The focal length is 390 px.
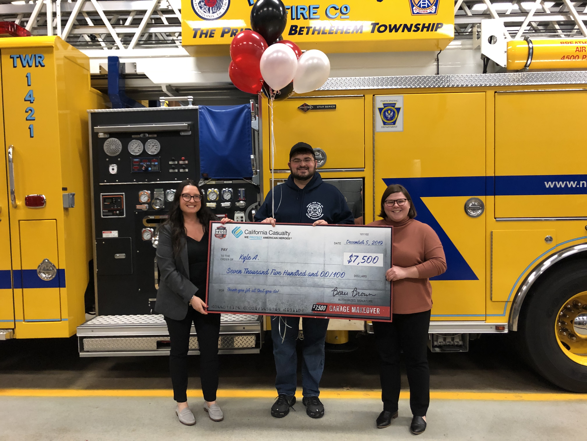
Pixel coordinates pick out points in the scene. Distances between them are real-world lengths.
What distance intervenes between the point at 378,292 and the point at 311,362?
2.74 feet

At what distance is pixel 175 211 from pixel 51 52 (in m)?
1.90

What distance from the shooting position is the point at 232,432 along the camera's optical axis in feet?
9.77

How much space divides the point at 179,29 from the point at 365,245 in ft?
10.7

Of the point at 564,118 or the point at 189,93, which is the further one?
the point at 189,93

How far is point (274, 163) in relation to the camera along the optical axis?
3562 millimetres

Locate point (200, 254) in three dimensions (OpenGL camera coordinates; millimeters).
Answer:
(-707, -259, -2996)

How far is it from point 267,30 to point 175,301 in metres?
2.19

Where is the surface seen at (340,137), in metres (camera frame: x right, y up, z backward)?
(0.42, 0.75, -3.53)

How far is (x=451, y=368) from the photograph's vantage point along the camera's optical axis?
13.4ft

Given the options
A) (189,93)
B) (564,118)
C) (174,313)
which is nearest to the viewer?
(174,313)

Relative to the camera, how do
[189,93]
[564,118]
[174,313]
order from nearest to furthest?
[174,313], [564,118], [189,93]

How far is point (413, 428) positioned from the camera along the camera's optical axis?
2920 millimetres

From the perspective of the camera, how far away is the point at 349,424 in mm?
3068

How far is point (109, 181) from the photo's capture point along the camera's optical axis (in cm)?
381

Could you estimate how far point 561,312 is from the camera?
3594 millimetres

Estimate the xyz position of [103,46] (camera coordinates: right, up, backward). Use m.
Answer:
(-2.13, 1.94, -4.39)

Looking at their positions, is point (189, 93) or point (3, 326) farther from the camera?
point (189, 93)

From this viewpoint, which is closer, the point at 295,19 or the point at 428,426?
the point at 428,426

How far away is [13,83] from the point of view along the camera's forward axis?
3.43 metres

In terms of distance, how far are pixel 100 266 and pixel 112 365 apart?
3.98 feet

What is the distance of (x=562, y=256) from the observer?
11.2 ft

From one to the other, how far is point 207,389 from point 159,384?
3.24 feet
